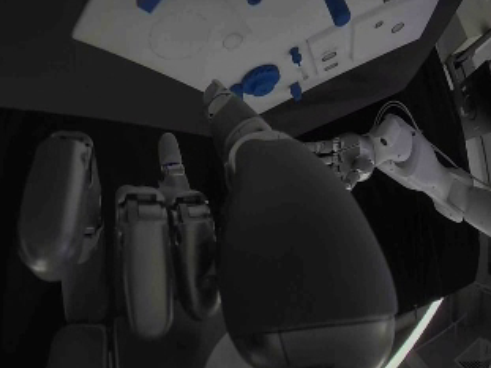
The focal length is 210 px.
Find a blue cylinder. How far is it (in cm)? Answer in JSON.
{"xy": [338, 10], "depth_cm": 14.1}
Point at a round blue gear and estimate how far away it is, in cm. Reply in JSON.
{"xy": [259, 81], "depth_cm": 30.6}
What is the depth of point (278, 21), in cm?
19.4
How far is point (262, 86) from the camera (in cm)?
31.1
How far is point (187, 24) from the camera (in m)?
0.19
